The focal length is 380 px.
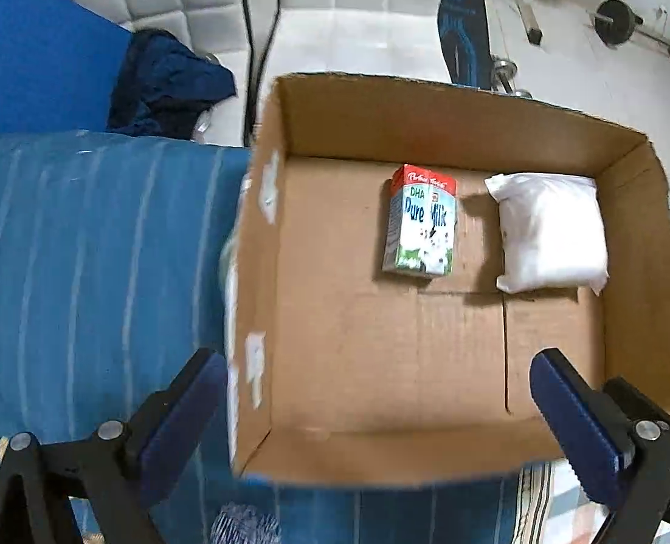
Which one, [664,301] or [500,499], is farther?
[500,499]

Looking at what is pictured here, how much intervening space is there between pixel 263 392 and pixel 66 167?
0.952 feet

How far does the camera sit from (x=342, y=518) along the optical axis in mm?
260

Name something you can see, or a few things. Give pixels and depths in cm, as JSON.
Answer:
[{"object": "white soft bag", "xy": [549, 234], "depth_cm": 25.4}, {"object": "blue striped blanket", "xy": [58, 267], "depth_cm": 27.9}, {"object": "open cardboard box", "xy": [647, 255], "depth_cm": 23.8}]

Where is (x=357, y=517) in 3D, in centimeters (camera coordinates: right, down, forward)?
(1.2, 20.4, 26.1)

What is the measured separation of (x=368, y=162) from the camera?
31.6cm

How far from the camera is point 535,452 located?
0.637 feet

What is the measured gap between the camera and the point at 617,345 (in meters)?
0.270

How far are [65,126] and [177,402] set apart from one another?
2.113 feet

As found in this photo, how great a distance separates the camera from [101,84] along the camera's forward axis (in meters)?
0.530

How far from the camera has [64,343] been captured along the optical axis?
0.268 m

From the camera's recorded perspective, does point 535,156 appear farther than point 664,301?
Yes

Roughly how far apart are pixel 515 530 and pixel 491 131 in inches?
14.16

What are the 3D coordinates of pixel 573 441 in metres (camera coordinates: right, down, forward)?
(0.062, 0.048, 0.078)

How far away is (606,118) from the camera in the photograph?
48.12 inches

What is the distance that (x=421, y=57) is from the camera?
72.1 centimetres

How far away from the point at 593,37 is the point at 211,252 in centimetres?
216.1

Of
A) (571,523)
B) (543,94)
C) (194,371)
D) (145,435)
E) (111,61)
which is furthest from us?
(543,94)
